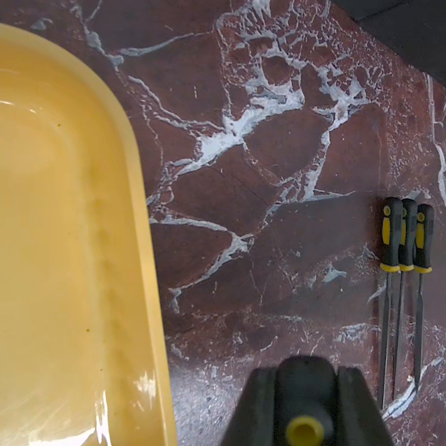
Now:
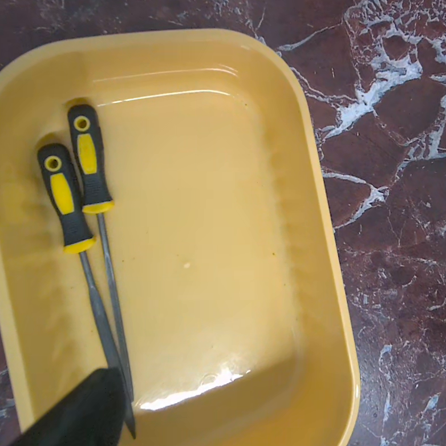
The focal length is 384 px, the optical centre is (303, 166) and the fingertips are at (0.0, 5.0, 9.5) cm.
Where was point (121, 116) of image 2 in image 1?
out of view
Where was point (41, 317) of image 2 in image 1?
out of view
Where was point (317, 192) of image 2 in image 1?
[140, 251]
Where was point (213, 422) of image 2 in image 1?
out of view
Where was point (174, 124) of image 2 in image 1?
out of view
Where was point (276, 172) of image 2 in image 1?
[99, 222]
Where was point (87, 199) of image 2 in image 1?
out of view
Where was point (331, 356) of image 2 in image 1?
out of view
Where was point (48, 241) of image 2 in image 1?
out of view
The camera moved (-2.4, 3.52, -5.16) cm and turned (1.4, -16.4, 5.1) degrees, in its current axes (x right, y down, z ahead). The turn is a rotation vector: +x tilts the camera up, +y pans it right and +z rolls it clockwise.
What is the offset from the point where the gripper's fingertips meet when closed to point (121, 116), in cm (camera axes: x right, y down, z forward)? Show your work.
Match in image 1: out of view, so can't triangulate
Depth by eye ≈ 24.6 cm
Right of the camera ≈ -11.7 cm
Down from the camera ≈ -3.0 cm
Offset = (right, down, depth) − fingertips = (-11.7, -3.0, 24.6) − (0.0, 5.0, 9.5) = (-11.7, -8.0, 15.1) cm
Would the fingertips close on that exact spot? no
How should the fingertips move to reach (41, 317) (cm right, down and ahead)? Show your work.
Match in image 1: out of view, so can't triangulate
Depth by eye ≈ 20.4 cm
Right of the camera ≈ -13.9 cm
Down from the camera ≈ 7.6 cm
Offset = (right, down, depth) − fingertips = (-13.9, 7.6, 20.4) − (0.0, 5.0, 9.5) = (-13.9, 2.6, 10.9) cm
Would the fingertips close on that exact spot? no
